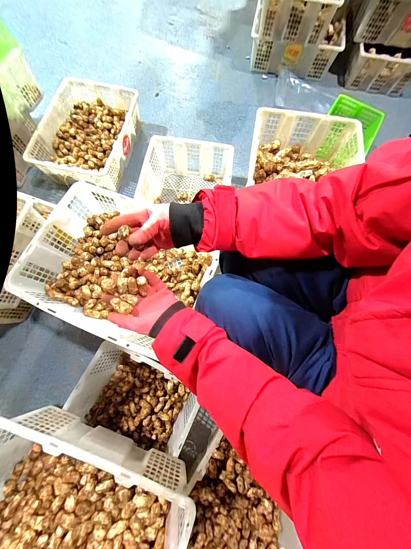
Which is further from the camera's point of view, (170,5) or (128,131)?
(170,5)

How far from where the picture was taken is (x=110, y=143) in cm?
91.5

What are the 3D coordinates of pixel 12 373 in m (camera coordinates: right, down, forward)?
(-0.709, 0.363, 0.745)

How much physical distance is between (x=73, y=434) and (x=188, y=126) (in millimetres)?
1306

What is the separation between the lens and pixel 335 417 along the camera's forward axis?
0.697ft

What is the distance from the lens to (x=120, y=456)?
47.4cm

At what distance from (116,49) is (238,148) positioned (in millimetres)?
905

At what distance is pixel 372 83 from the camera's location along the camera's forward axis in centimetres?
106.1

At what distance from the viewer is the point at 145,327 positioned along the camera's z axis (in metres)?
0.36

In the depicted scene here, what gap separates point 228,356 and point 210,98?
1.33 metres

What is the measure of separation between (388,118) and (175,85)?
122.5cm

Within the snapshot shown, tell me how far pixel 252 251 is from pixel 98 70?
59.57 inches

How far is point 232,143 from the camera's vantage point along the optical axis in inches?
41.20

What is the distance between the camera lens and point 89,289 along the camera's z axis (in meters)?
0.56

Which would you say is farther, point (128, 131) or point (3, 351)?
point (128, 131)

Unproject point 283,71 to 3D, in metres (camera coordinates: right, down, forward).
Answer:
(0.422, -1.091, 1.095)

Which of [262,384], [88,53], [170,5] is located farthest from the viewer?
[170,5]

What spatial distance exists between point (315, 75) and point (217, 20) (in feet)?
2.25

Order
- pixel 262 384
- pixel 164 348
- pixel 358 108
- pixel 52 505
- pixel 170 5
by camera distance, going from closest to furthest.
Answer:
1. pixel 262 384
2. pixel 164 348
3. pixel 52 505
4. pixel 358 108
5. pixel 170 5

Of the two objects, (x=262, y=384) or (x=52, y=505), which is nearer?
(x=262, y=384)

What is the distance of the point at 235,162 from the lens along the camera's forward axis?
1.00 meters

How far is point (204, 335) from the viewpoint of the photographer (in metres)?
0.32

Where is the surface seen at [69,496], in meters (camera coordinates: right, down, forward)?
(-0.322, 0.524, 0.481)
